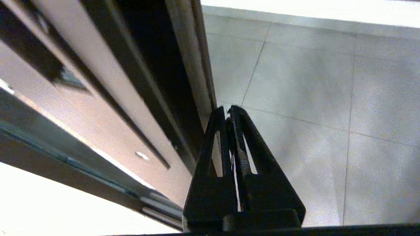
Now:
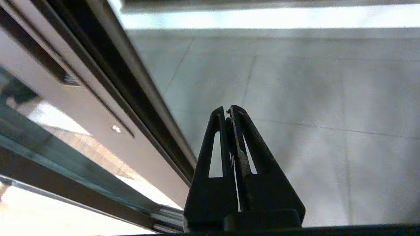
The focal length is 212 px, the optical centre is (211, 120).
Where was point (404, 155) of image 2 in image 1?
[406, 163]
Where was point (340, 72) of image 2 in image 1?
[352, 70]
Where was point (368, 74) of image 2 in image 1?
[381, 74]
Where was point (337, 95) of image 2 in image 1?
[345, 93]
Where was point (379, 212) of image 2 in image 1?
[374, 215]
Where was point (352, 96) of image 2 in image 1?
[361, 96]
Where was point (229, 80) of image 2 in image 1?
[234, 66]
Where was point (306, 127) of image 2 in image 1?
[310, 123]
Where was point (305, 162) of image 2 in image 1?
[305, 159]
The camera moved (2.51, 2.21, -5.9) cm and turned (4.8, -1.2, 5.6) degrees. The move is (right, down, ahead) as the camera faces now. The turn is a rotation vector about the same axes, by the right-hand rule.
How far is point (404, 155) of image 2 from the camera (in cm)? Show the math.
Match in image 1: (406, 163)
Lens distortion: small
Corrected for the turn = (406, 163) rotated by (-4.8, 1.2, -5.6) degrees = (422, 163)
Shift in x = 422 - 404 = 18 px
Pixels from centre = 422 - 211 = 211 px
Depth = (focal length * move right - pixels from centre * move ahead) / shift = (212 * 2.51 - 211 * (-5.9)) / 18 = (532.12 - (-1244.9)) / 18 = 1777.02 / 18 = 98.7 cm
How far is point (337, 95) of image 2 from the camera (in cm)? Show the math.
Match in image 1: (345, 93)
Lens distortion: small
Corrected for the turn = (345, 93) rotated by (-4.8, 1.2, -5.6) degrees = (348, 97)
Shift in x = 348 - 337 = 11 px
Pixels from centre = 348 - 211 = 137 px
Depth = (focal length * move right - pixels from centre * move ahead) / shift = (212 * 2.51 - 137 * (-5.9)) / 11 = (532.12 - (-808.3)) / 11 = 1340.42 / 11 = 121.9 cm
